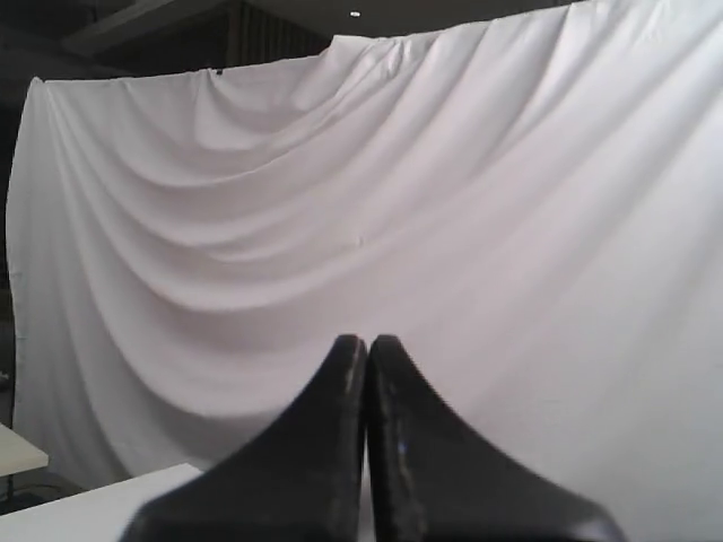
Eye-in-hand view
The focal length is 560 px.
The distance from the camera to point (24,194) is 59.9 in.
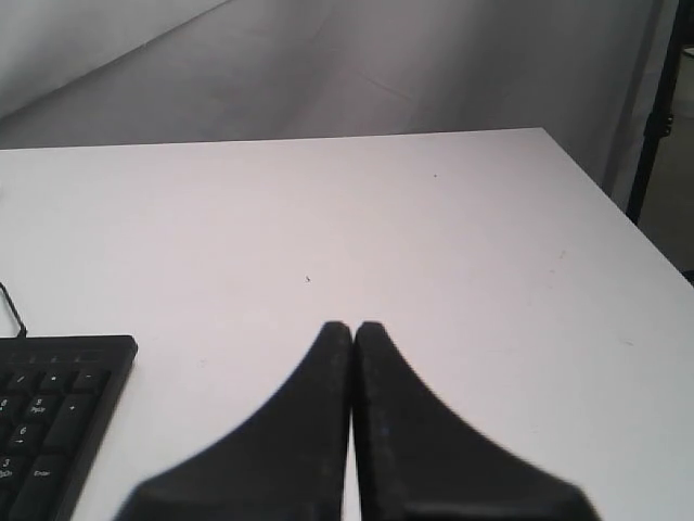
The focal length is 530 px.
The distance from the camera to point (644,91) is 36.2 in.
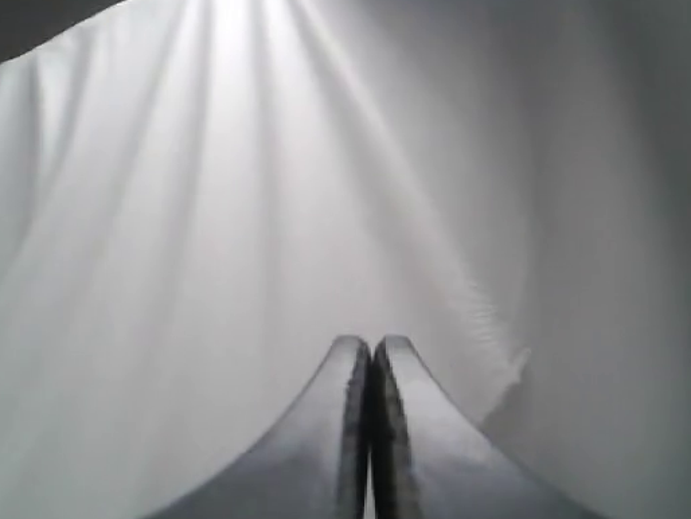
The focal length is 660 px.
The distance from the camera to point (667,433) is 33.8 in.
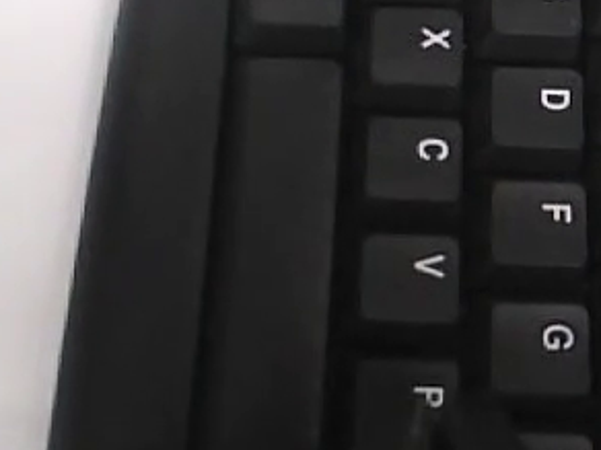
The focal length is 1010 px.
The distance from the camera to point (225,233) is 6.0 in.
